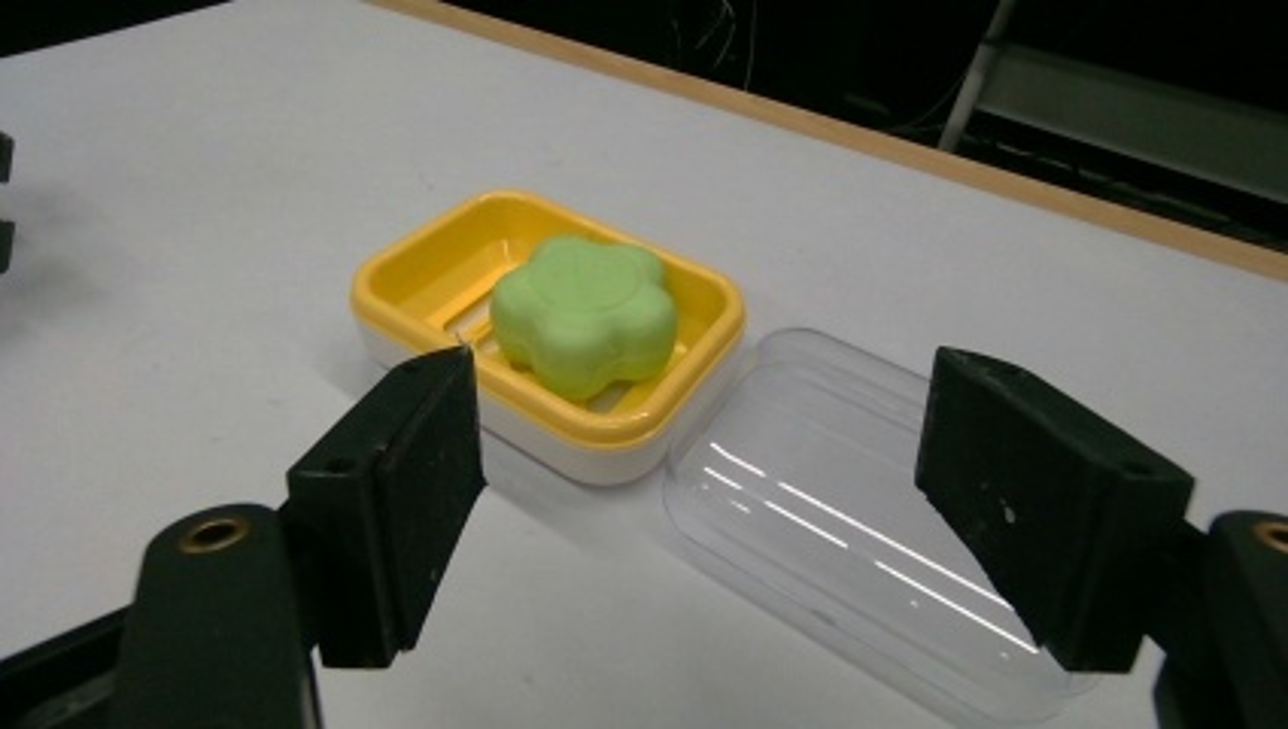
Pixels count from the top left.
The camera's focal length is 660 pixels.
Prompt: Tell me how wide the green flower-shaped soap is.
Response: Approx. 6.2 cm

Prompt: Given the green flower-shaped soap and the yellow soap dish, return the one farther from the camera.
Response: The yellow soap dish

